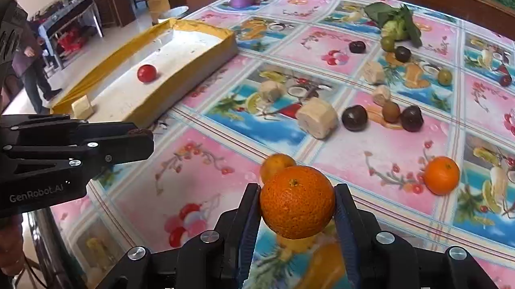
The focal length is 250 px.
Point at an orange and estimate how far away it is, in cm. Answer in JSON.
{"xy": [297, 198], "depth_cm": 10.2}
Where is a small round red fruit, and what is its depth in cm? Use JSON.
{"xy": [146, 74], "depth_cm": 33.2}
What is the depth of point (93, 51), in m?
2.418
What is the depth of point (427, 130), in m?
0.253
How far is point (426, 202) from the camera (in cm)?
19.4
